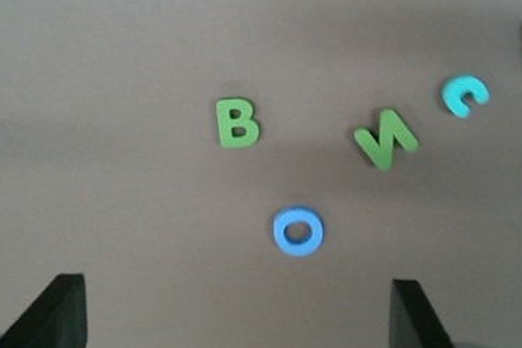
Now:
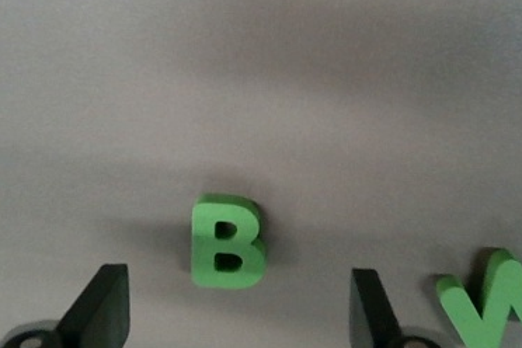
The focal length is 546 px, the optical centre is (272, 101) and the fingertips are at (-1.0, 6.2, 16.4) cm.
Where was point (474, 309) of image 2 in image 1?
[374, 140]
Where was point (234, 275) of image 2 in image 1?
[243, 138]
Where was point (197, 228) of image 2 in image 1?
[219, 113]
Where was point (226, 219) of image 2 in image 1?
[235, 107]
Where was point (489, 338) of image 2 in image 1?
[385, 155]
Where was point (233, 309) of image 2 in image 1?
[245, 160]
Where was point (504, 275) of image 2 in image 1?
[387, 119]
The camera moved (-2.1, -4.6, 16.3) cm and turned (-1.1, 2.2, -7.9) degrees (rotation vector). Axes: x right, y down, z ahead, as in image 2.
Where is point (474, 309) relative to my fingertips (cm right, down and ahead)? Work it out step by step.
Match in image 1: (374, 140)
Lens distortion: small
Without the rotation = (374, 140) rotated by (1.1, -2.2, 7.9) degrees = (347, 141)
Parallax in y = 141 - 309 = -168 px
Pixels from centre = 141 - 101 = 40 px
Depth = (focal length * move down - pixels from centre * move ahead) / parallax = (546 * (-4.6) - 40 * 16.3) / (-168) = (-2511.6 - 652) / (-168) = -3163.6 / (-168) = 18.8 cm
Right of the camera = (x - centre x) * depth / focal length = (474 - 272) * 18.8 / 546 = 7.0 cm
Down from the camera = (y - centre y) * depth / focal length = (309 - 101) * 18.8 / 546 = 7.2 cm
Offset = (right, down, depth) - fingertips = (7.0, 7.2, 18.8) - (-1.0, 6.2, 16.4) = (8.0, 1.0, 2.4) cm
Would the fingertips close on that exact spot? no
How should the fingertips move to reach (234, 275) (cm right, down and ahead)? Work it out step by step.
Match in image 1: (243, 138)
Lens distortion: small
Without the rotation = (243, 138) rotated by (1.1, -2.2, 7.9) degrees = (218, 122)
Parallax in y = 122 - 275 = -153 px
Pixels from centre = 122 - 101 = 21 px
Depth = (focal length * move down - pixels from centre * move ahead) / parallax = (546 * (-4.6) - 21 * 16.3) / (-153) = (-2511.6 - 342.3) / (-153) = -2853.9 / (-153) = 18.7 cm
Right of the camera = (x - centre x) * depth / focal length = (234 - 272) * 18.7 / 546 = -1.3 cm
Down from the camera = (y - centre y) * depth / focal length = (275 - 101) * 18.7 / 546 = 6.0 cm
Offset = (right, down, depth) - fingertips = (-1.3, 6.0, 18.7) - (-1.0, 6.2, 16.4) = (-0.3, -0.2, 2.3) cm
Would the fingertips close on that exact spot? no
